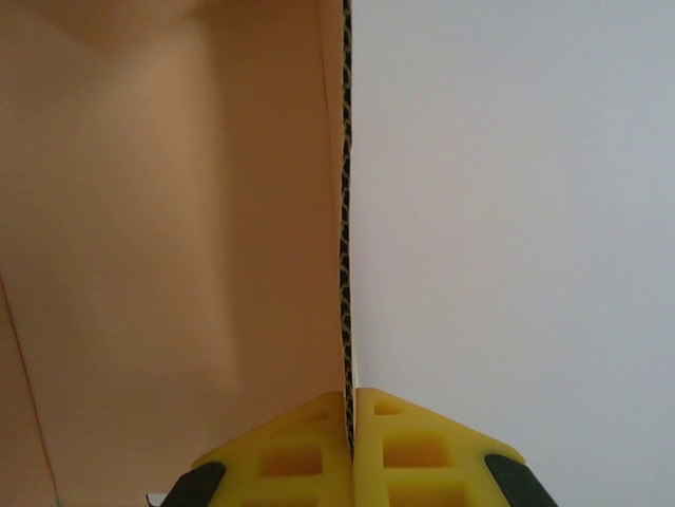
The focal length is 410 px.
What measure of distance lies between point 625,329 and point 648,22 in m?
0.262

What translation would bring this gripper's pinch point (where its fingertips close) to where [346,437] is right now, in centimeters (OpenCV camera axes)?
(0.0, -0.4, -2.3)

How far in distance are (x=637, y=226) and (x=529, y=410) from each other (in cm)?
22.0

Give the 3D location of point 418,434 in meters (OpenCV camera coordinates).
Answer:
(0.014, 0.032, 0.071)

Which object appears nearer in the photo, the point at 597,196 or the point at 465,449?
the point at 465,449

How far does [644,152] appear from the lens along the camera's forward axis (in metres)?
0.338

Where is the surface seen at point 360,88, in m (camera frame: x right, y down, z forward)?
(0.019, -0.154, 0.385)

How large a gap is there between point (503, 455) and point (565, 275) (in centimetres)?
37.6

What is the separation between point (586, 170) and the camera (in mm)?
355

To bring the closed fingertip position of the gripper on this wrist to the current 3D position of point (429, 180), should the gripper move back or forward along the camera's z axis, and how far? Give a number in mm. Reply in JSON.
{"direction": "forward", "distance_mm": 302}

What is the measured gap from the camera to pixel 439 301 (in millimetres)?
433

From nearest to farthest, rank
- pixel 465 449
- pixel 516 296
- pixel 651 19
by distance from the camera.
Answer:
1. pixel 465 449
2. pixel 651 19
3. pixel 516 296

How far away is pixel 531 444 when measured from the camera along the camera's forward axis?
0.459 metres

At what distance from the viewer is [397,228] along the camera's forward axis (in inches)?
16.56

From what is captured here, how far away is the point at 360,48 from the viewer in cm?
37.3

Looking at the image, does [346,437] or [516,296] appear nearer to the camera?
[346,437]

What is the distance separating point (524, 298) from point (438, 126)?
0.188 meters

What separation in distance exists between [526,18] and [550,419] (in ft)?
1.294

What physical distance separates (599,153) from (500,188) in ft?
0.274

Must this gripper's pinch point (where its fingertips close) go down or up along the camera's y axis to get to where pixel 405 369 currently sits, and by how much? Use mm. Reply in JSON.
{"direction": "down", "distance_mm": 97}

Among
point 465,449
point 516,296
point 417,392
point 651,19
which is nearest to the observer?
point 465,449

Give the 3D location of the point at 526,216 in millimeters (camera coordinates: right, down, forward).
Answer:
(174, -34, 381)

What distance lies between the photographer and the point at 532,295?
404 millimetres

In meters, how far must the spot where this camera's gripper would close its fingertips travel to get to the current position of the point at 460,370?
0.394

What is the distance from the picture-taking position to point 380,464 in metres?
0.063

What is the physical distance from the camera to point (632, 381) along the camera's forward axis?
15.89 inches

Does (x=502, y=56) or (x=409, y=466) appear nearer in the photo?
(x=409, y=466)
